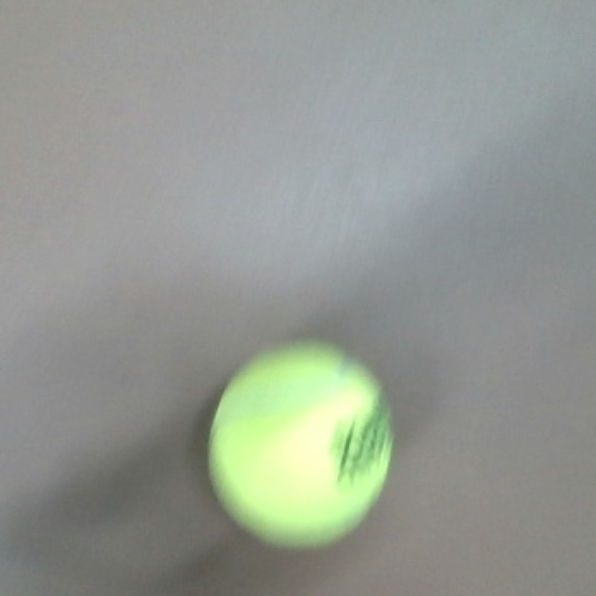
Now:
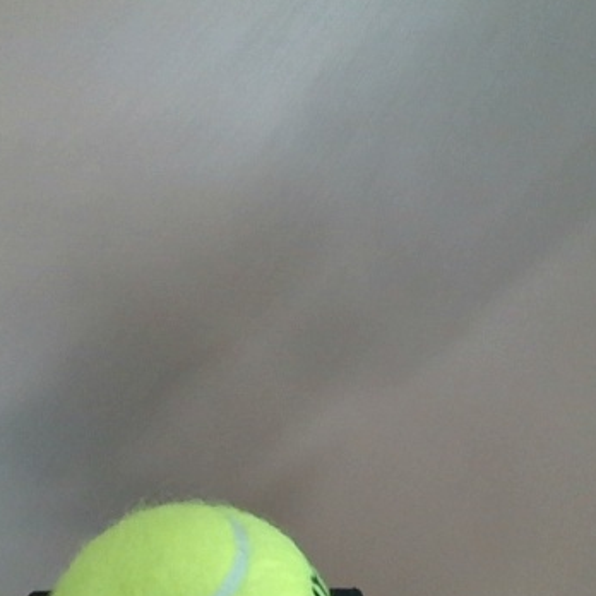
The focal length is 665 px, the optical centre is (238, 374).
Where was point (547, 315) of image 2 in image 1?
[346, 594]
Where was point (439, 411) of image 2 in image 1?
out of view
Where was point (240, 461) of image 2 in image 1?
out of view
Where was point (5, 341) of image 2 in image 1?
out of view
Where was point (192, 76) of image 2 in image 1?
[76, 354]
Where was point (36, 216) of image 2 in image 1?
out of view
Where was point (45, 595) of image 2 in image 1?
on the gripper
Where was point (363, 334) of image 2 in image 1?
[187, 580]
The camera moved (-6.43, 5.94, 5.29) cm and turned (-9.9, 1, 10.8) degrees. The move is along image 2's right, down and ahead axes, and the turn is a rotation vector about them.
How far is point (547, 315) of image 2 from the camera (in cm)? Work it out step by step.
Same point in image 1: (346, 594)
Lens distortion: small
Without the rotation = (346, 594) rotated by (9.9, -1, -10.8) degrees = (357, 451)
Parallax in x = 357 - 547 = -190 px
Pixels from centre = 357 - 238 = 119 px
Depth = (focal length * move right - pixels from centre * move ahead) / parallax = (665 * (-6.43) - 119 * 5.29) / (-190) = (-4275.95 - 629.51) / (-190) = -4905.46 / (-190) = 25.8 cm
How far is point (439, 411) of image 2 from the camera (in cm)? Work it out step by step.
Same point in image 1: out of view, so can't triangulate
Depth: about 26.8 cm
